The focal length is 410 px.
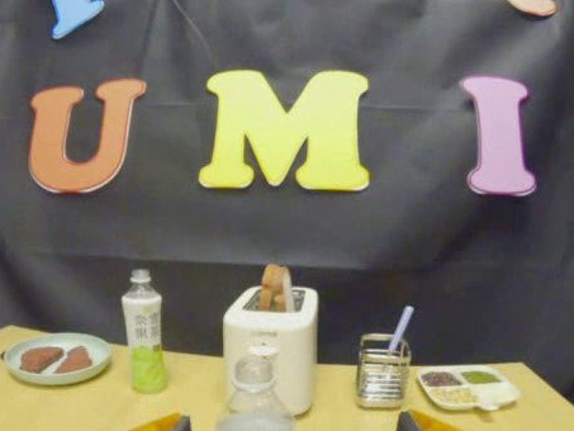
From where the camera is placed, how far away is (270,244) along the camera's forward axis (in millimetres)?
816

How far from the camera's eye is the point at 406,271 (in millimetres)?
793

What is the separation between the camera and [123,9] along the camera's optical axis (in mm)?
886

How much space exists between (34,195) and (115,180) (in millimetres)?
233

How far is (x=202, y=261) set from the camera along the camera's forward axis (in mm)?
820

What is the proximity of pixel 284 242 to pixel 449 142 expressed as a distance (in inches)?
16.47

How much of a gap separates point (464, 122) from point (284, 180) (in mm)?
411

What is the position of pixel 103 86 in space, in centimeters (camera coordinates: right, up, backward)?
(-43.9, 36.5, -86.6)

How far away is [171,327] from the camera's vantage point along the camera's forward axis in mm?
816

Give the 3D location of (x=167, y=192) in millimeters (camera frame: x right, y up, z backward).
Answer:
(-251, 60, -837)

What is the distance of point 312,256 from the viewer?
31.79 inches

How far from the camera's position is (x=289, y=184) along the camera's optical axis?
824mm

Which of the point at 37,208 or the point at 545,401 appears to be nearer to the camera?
the point at 545,401

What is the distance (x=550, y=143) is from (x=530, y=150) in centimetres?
6.4

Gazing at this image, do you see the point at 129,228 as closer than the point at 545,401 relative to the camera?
No

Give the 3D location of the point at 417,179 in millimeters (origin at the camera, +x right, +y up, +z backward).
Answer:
(263, 88, -799)

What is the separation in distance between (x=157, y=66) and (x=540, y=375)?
1219 millimetres

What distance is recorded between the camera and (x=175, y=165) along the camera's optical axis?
0.841 metres

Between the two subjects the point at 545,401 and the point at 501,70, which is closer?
the point at 545,401

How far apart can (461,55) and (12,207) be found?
1.146m

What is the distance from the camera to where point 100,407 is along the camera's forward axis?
48.9cm
